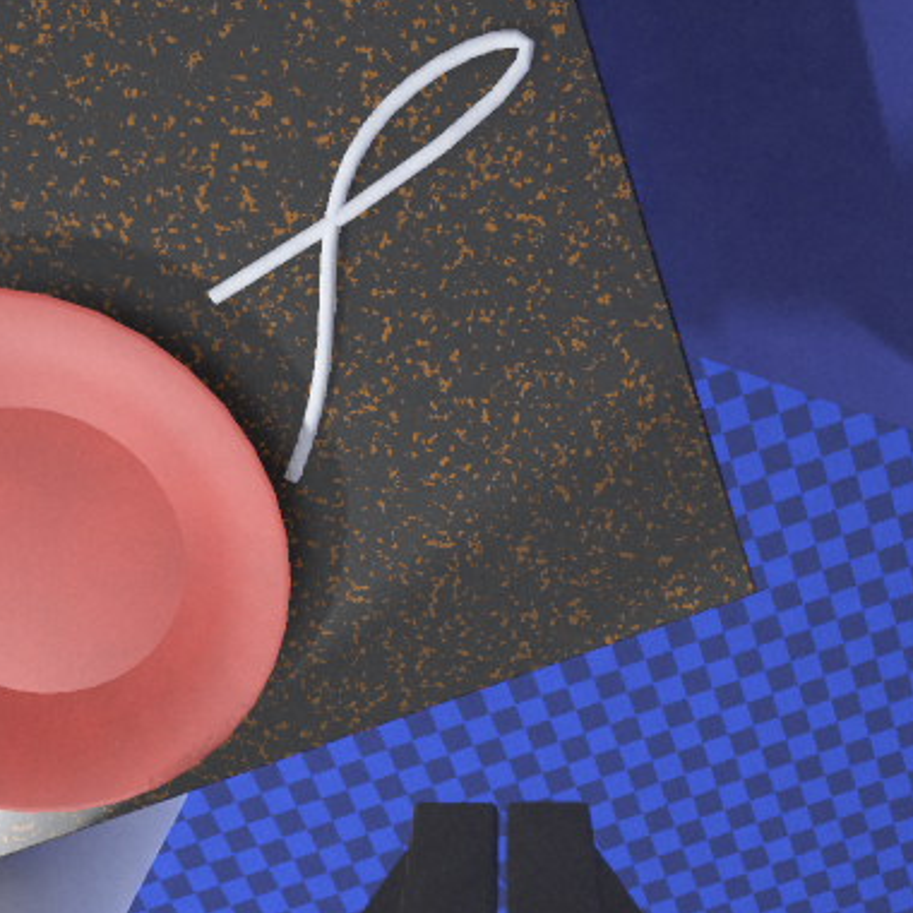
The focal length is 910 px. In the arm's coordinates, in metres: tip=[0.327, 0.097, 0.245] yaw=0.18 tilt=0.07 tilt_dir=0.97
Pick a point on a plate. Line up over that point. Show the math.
Plate: pixel (6, 549)
Where the gripper would land: (470, 434)
Gap right in the picture ≈ -0.184 m
Gap up in the picture ≈ -0.043 m
Picture right, in the arm's axes = (cos(yaw), sin(yaw)) = (cos(0.18), sin(0.18)) = (0.984, 0.179)
Picture up, in the arm's axes = (-sin(yaw), cos(yaw)) = (-0.179, 0.984)
Move = gap right × picture right + gap up × picture up = -0.184 × (0.984, 0.179) + (-0.043) × (-0.179, 0.984) = (-0.173, -0.075) m
Target = tip + move = (0.327, 0.097) + (-0.173, -0.075) = (0.154, 0.022) m
Length of the move = √((-0.173)² + (-0.075)²) = 0.189 m
Lined up before the move (within 0.02 m)? 0.189 ≥ 0.02, so no
